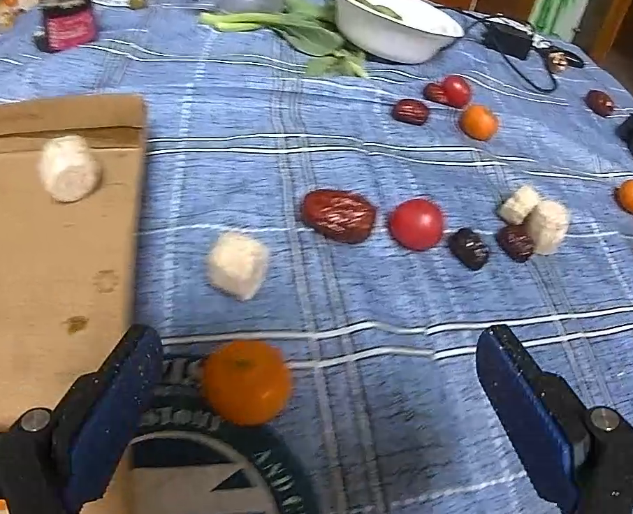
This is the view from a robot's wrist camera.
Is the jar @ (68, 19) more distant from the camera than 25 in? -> no
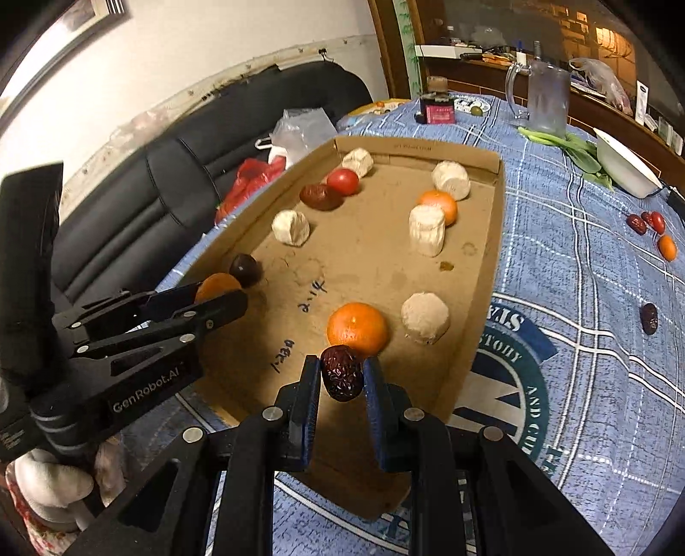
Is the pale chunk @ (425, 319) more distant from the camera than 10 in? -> no
